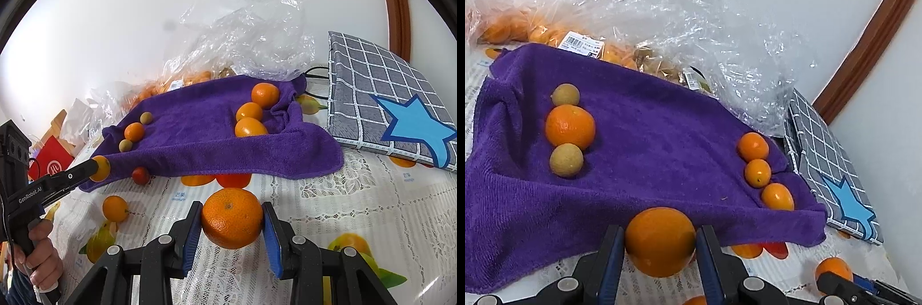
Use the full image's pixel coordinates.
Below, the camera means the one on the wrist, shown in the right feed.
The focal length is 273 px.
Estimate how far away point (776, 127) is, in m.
0.382
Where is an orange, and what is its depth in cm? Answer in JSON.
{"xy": [660, 241], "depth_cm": 11.2}
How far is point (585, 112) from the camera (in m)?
0.209
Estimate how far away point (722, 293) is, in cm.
7.4
